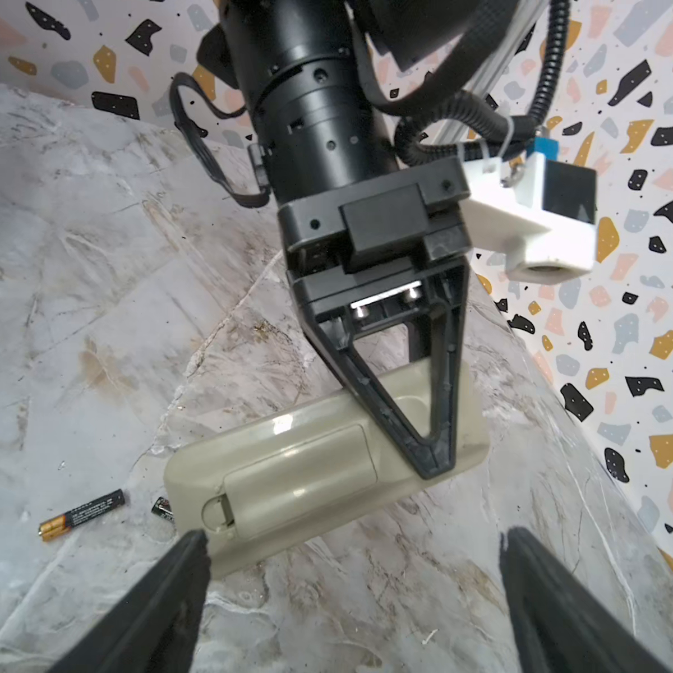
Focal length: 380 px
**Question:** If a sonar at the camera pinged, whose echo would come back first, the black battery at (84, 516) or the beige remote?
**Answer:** the beige remote

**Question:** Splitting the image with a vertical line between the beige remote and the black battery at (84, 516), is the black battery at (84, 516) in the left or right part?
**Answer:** left

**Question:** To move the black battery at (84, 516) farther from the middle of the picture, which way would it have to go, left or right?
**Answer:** left

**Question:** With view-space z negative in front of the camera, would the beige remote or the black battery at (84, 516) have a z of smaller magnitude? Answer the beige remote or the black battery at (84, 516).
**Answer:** the beige remote

